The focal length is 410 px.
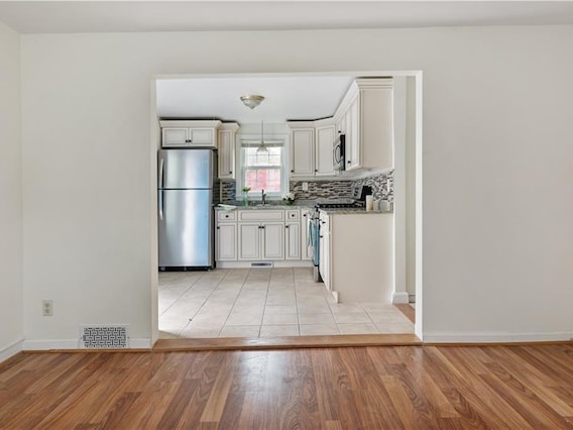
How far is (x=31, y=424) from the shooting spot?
1840 mm

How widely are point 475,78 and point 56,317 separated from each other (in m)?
3.22

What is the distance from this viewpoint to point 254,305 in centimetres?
388

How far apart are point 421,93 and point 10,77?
8.73ft

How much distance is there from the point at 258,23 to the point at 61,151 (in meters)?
1.55

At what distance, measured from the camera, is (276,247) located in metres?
5.94

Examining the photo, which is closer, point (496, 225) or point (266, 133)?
point (496, 225)

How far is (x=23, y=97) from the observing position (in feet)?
8.97

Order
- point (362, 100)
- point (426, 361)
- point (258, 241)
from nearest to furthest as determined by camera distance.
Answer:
point (426, 361)
point (362, 100)
point (258, 241)

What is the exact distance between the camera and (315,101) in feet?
16.9

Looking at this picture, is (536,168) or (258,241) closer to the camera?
(536,168)

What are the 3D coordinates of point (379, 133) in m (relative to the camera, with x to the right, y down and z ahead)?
(0.90, -0.79, 3.97)

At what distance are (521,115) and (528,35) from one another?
1.73 ft

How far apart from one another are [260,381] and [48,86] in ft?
7.60

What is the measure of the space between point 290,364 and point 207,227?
11.6 feet

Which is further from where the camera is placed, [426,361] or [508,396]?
[426,361]

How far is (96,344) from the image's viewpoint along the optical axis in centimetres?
276

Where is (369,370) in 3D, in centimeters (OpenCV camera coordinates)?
(48, 90, 237)

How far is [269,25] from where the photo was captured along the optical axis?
8.64ft

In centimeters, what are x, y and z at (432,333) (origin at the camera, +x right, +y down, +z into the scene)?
(98, 80, 276)

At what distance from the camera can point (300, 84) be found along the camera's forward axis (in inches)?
172

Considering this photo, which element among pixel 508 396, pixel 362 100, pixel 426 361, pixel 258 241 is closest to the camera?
pixel 508 396

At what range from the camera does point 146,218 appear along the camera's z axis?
108 inches
